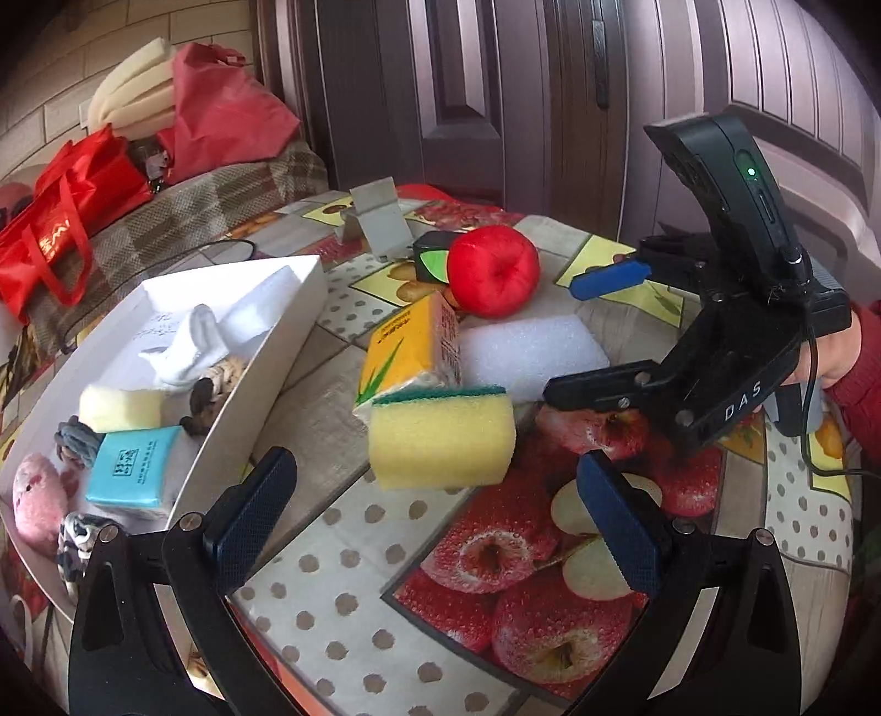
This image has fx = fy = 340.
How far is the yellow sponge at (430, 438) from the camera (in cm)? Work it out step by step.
Real span ≈ 5.7 cm
Edge pixels: (368, 441), (515, 436)
Span in the image = √((515 - 368)² + (441 - 436)²) = 147 px
Distance from the camera = focal length × real span / span in the image = 340 × 5.7 / 147 = 13.2 cm
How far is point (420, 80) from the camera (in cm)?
57.9
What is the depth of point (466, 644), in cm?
9.5
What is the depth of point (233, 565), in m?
0.060
